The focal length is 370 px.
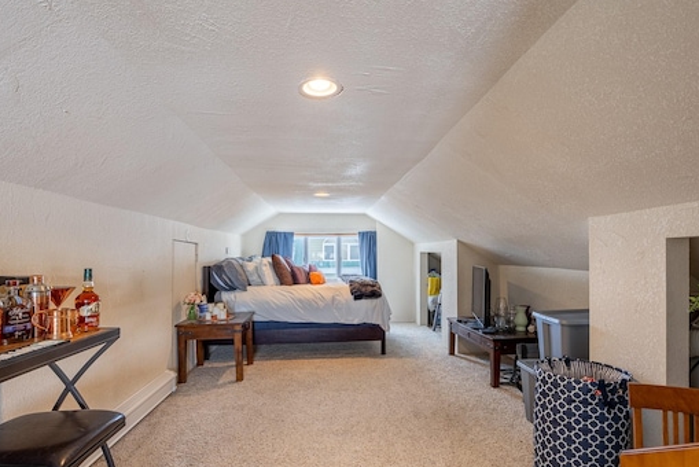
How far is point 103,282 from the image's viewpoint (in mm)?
2440

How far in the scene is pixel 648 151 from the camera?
1615 millimetres

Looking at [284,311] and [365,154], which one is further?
[284,311]

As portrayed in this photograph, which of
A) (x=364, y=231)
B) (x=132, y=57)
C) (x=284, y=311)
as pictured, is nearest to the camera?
(x=132, y=57)

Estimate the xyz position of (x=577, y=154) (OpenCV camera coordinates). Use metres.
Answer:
(1.14, -0.39, 1.88)

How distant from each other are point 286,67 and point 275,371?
327 cm

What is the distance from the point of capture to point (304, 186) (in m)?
4.18

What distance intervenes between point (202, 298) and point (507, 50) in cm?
360

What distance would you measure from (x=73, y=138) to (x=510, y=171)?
237 centimetres

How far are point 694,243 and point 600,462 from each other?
141 cm

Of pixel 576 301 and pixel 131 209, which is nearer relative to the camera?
pixel 131 209

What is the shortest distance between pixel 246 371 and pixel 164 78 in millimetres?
3201

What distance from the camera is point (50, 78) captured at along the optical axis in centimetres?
136

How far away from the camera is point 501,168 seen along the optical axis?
2.44 meters

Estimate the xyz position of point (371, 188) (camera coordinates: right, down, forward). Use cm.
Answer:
(26, -50, 436)

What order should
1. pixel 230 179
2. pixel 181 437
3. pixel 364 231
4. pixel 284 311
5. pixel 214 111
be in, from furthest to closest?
1. pixel 364 231
2. pixel 284 311
3. pixel 230 179
4. pixel 181 437
5. pixel 214 111

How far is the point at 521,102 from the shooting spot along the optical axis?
1.77 meters

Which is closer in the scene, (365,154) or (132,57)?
(132,57)

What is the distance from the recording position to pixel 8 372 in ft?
3.80

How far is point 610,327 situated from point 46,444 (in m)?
2.82

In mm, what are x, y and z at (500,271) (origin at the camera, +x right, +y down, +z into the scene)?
(2067, 528, 5079)

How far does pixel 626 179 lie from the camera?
6.08 feet

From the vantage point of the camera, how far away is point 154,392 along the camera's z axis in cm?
301
